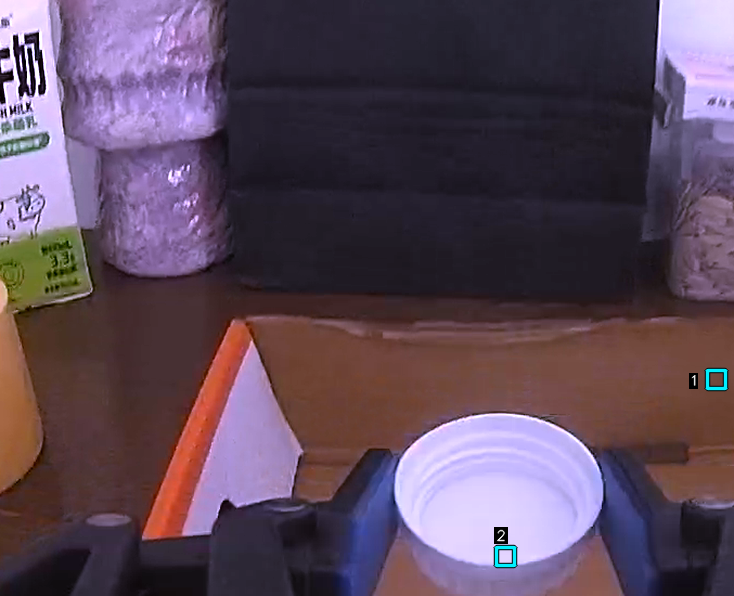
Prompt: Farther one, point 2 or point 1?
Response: Point 1.

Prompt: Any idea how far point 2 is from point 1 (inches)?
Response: 9.2 in.

